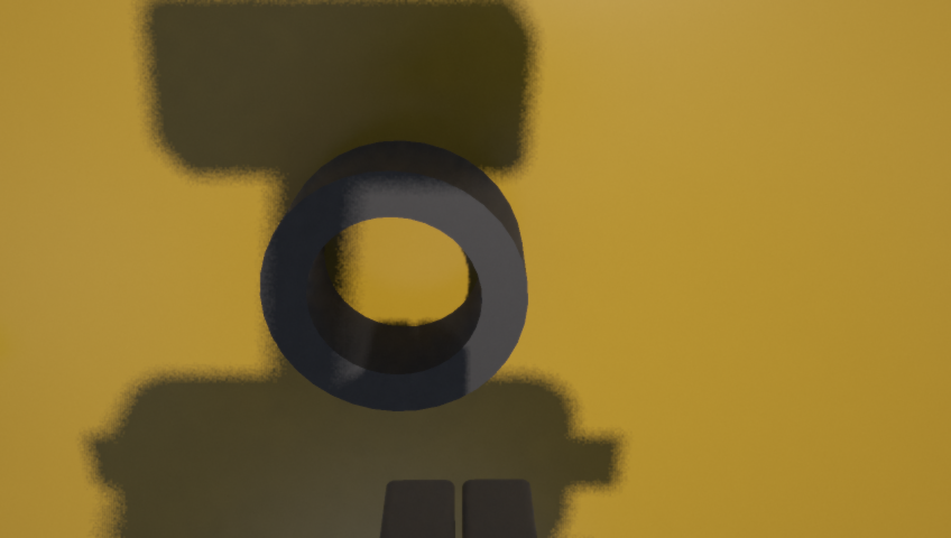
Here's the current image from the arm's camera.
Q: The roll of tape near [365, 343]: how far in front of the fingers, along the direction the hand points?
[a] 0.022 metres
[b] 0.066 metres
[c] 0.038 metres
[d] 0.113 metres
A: b
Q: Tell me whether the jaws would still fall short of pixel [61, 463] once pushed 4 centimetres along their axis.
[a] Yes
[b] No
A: a
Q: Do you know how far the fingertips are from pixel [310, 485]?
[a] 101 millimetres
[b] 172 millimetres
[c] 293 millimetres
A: a
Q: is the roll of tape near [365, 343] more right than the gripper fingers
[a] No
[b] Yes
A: a
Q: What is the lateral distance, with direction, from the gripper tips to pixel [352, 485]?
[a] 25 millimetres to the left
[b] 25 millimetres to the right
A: a
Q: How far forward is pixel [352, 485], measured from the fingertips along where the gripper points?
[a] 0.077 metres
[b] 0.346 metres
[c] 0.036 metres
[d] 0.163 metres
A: a
